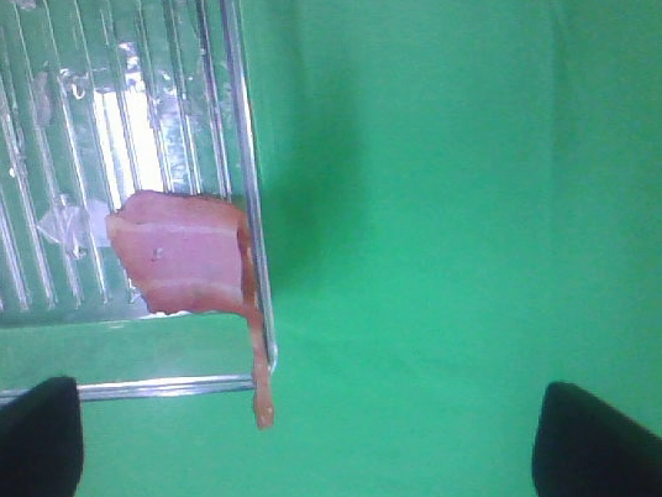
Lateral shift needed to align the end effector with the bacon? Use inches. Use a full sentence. In the left-right direction, the bacon is displaced from the claw by 1.9 inches to the left.
